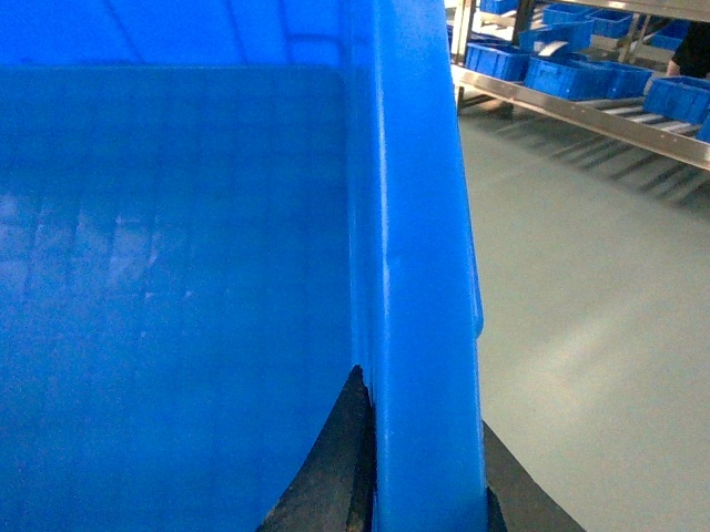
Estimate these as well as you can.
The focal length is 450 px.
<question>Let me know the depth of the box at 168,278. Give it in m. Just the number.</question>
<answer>0.240</answer>
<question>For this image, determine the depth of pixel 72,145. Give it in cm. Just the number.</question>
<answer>26.1</answer>
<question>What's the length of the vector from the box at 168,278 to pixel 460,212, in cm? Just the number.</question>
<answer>20.5</answer>
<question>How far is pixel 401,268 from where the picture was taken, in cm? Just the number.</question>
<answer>7.2</answer>
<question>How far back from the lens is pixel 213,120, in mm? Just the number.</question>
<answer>265</answer>
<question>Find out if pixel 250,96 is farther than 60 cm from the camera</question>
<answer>No</answer>
